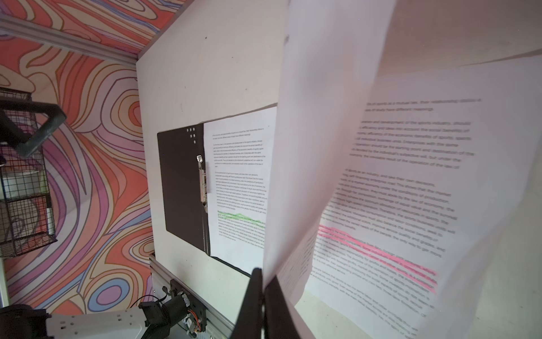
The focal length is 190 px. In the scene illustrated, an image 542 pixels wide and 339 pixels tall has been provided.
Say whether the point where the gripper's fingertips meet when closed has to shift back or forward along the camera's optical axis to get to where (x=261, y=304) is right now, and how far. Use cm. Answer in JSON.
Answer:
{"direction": "back", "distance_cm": 2.3}

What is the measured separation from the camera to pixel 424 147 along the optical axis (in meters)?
0.197

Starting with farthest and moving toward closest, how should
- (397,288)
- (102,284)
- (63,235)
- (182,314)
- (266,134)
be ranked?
(102,284) → (63,235) → (182,314) → (266,134) → (397,288)

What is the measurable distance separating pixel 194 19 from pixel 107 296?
893mm

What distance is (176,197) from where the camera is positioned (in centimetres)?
57.1

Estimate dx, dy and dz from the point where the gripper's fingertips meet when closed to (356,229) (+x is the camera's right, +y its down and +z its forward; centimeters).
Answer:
(12.5, 2.3, 15.3)

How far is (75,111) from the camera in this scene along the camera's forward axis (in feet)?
2.044

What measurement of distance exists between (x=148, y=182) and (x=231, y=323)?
536mm

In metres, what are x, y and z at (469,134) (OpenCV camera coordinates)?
(0.193, -0.030, 0.176)

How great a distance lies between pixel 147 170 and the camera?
2.342 feet

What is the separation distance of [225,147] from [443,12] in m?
0.346

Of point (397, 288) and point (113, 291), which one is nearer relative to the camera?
point (397, 288)

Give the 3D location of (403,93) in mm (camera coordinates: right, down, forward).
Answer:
(153, -76, 204)

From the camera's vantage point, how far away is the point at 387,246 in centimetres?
22.6

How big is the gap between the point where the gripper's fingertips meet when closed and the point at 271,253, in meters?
0.012

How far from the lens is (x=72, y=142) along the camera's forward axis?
2.025 ft

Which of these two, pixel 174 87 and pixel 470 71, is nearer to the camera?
pixel 470 71

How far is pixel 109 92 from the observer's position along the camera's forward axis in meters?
0.687

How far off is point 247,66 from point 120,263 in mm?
807

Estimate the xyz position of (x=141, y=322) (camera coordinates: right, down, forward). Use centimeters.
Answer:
(-28.4, 34.1, 44.9)

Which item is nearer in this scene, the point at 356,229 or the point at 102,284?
the point at 356,229

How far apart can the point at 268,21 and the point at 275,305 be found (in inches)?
14.27

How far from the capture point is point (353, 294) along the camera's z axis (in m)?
0.258

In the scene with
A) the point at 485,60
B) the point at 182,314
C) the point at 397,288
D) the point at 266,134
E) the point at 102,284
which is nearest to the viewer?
the point at 485,60

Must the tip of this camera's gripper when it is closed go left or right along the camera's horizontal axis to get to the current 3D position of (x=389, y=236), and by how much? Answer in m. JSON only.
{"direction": "right", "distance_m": 0.153}

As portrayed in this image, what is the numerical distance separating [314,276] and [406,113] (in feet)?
0.791

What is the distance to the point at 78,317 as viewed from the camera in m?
0.363
